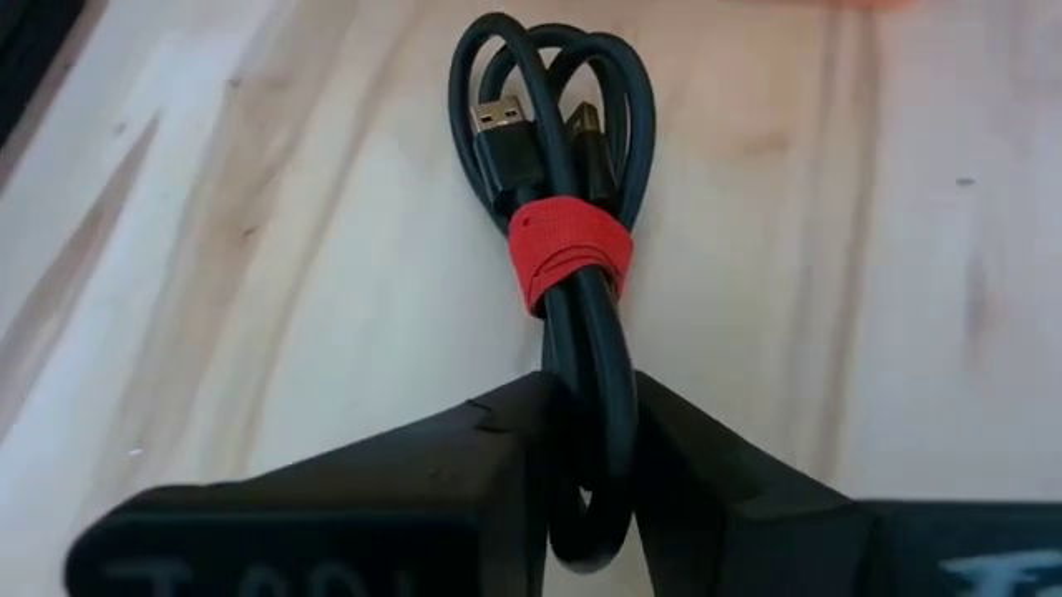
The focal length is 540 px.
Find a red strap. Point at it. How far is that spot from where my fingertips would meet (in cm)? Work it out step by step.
Where the fingertips would meet: pixel (586, 398), depth ≈ 11.0 cm
Red strap: pixel (566, 237), depth ≈ 10.3 cm
Ahead = object depth - fingertip depth = 10.3 - 11.0 = -0.7 cm
Right of the fingertips ≈ -0.4 cm
Down from the fingertips ≈ -3.2 cm
Distance = √(ahead² + right² + down²) = √((-0.7)² + (-0.4)² + (-3.2)²) = 3.3 cm
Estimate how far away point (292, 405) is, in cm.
13.1
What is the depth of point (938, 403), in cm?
11.5
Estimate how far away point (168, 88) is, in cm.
16.4
